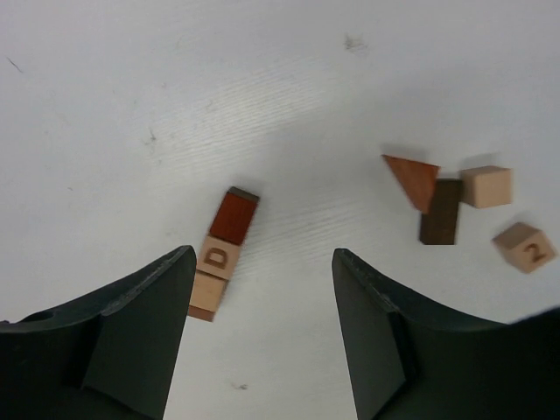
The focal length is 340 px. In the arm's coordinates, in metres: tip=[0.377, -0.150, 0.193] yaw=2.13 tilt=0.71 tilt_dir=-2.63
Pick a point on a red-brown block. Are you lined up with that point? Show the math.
Red-brown block: at (234, 218)
Spot straight below the gripper: (263, 201)
Gap right in the image ≈ -0.024 m
Gap up in the image ≈ -0.008 m
Image right, in the arm's axes = (cos(yaw), sin(yaw)) = (cos(2.13), sin(2.13)) = (-0.531, 0.848)
Image up, in the arm's axes = (-sin(yaw), cos(yaw)) = (-0.848, -0.531)
Move = gap right × image right + gap up × image up = -0.024 × (-0.531, 0.848) + (-0.008) × (-0.848, -0.531) = (0.020, -0.016) m
New position = tip + move = (0.377, -0.150) + (0.020, -0.016) = (0.397, -0.166) m
Length of the move = √(0.020² + (-0.016)²) = 0.026 m
Lined up (within 0.02 m)? 0.026 ≥ 0.02, so no
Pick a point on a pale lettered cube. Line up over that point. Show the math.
Pale lettered cube: at (220, 255)
Spot straight below the gripper: (263, 201)
Gap right in the image ≈ -0.034 m
Gap up in the image ≈ -0.036 m
Image right, in the arm's axes = (cos(yaw), sin(yaw)) = (cos(2.13), sin(2.13)) = (-0.531, 0.848)
Image up, in the arm's axes = (-sin(yaw), cos(yaw)) = (-0.848, -0.531)
Move = gap right × image right + gap up × image up = -0.034 × (-0.531, 0.848) + (-0.036) × (-0.848, -0.531) = (0.049, -0.010) m
New position = tip + move = (0.377, -0.150) + (0.049, -0.010) = (0.426, -0.160) m
Length of the move = √(0.049² + (-0.010)²) = 0.050 m
Lined up before moving (within 0.02 m)? 0.050 ≥ 0.02, so no
